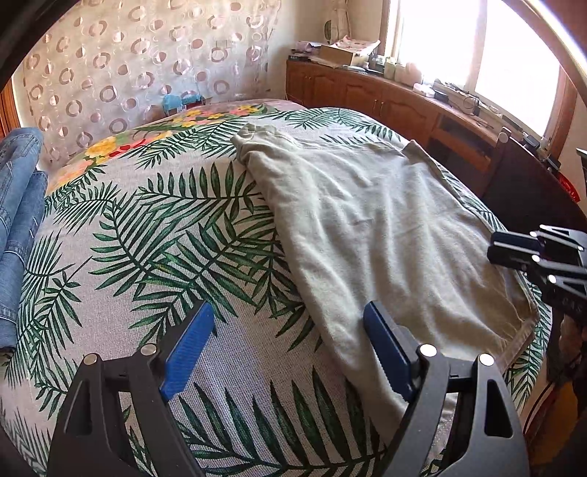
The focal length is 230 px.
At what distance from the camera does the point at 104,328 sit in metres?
0.100

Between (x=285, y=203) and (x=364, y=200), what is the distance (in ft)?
0.210

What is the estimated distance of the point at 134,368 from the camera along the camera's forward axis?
0.056 meters

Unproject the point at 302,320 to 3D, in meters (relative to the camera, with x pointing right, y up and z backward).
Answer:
(0.008, -0.039, -0.118)

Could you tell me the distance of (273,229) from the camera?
0.158 metres

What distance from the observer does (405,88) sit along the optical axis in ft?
3.121

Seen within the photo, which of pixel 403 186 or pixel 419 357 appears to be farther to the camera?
pixel 403 186

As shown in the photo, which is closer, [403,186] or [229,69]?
[403,186]

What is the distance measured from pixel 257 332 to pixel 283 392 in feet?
0.112

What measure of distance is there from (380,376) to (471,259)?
12.5 cm

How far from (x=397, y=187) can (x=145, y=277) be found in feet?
0.694

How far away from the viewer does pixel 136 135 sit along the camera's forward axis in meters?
0.848

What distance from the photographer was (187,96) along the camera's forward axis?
139.7 centimetres

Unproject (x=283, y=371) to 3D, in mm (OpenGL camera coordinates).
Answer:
(-2, -61, -100)

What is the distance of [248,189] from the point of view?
184mm

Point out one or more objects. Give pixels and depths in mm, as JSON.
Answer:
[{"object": "bed", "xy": [154, 235], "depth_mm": 149}]

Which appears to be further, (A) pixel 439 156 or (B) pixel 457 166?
(A) pixel 439 156

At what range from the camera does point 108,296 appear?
115 millimetres
